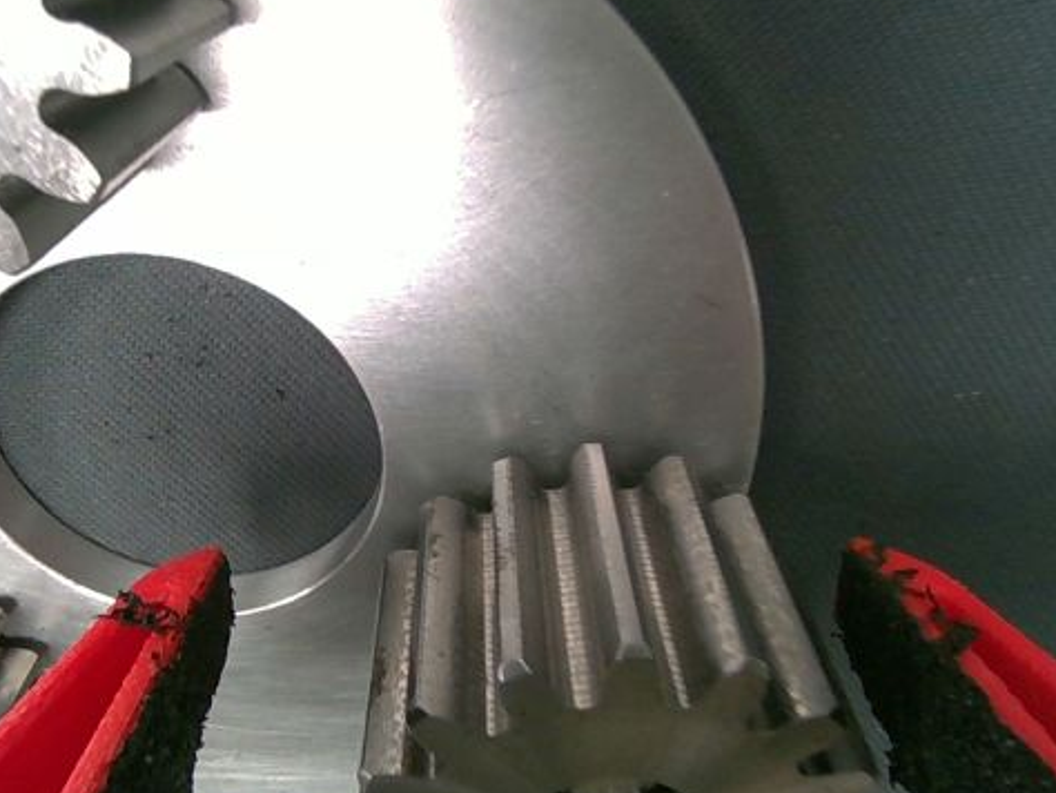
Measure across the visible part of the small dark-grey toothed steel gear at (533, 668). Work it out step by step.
Physical size ~ 4.3 cm
Endpoints: (375, 668), (820, 668)
Size in pixels = 820 - 375 = 445 px
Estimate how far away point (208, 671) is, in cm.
9.4
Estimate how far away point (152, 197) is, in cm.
8.5
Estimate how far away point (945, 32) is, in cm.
8.5
